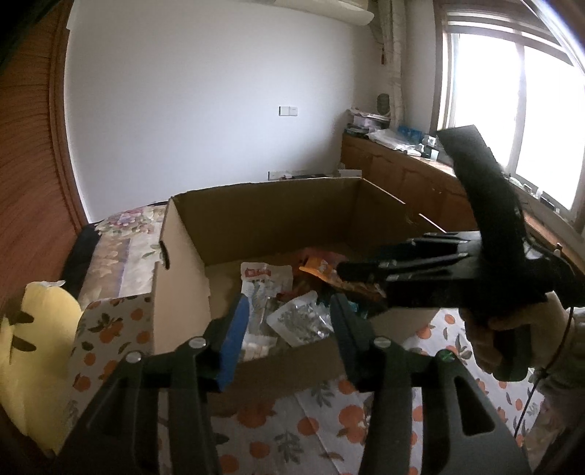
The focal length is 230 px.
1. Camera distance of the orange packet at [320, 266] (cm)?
28.9 cm.
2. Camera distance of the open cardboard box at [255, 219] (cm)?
33.2 cm.
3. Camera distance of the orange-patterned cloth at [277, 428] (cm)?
16.0 cm.
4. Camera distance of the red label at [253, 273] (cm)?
32.2 cm.
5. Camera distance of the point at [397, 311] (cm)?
14.5 cm.
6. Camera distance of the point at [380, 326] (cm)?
14.9 cm.
